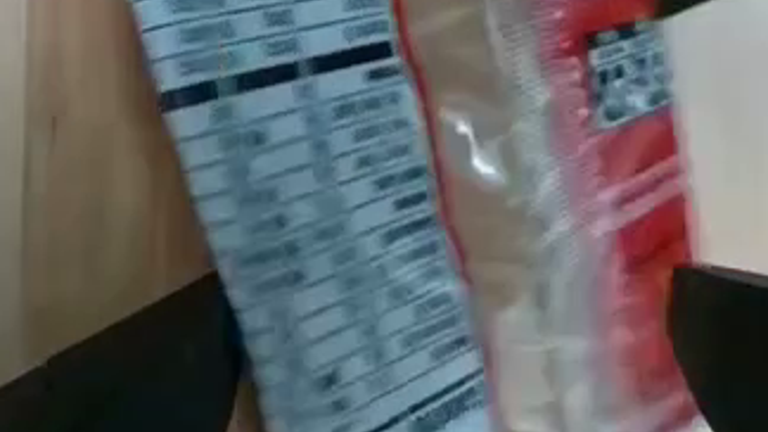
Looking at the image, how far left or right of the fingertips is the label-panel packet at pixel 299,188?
That's 1.9 cm left.
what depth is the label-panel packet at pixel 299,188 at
Roughly 9.3 cm from the viewpoint.
